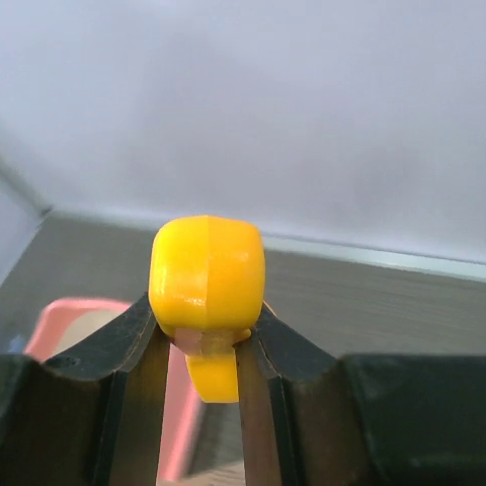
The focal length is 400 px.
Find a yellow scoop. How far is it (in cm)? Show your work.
Location: (207, 263)
Endpoints: (151, 304), (259, 312)
Apparent size = √((259 − 151)² + (312 − 304)²) = 108 px
Actual size ≈ 2.4 cm
Depth = focal length × actual size / apparent size = 400 × 2.4 / 108 = 8.9 cm
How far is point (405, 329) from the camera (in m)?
0.526
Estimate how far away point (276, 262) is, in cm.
66.0
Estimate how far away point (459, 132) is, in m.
0.396
